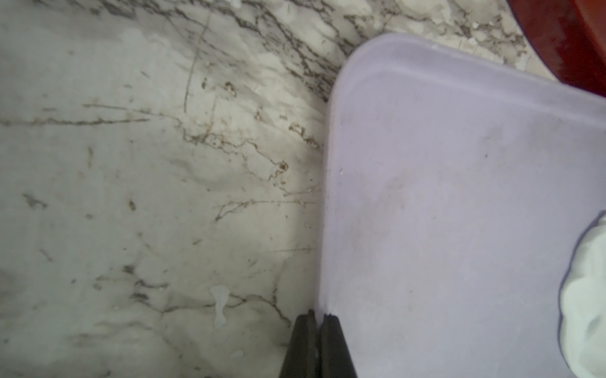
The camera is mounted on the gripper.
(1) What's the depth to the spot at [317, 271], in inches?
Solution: It's 3.8 in away.
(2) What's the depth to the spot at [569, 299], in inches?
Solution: It's 5.2 in away.
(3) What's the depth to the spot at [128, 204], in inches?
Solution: It's 3.3 in away.
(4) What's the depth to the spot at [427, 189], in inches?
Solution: It's 4.2 in away.
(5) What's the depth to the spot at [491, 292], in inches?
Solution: It's 4.6 in away.
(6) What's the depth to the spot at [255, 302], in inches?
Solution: It's 3.7 in away.
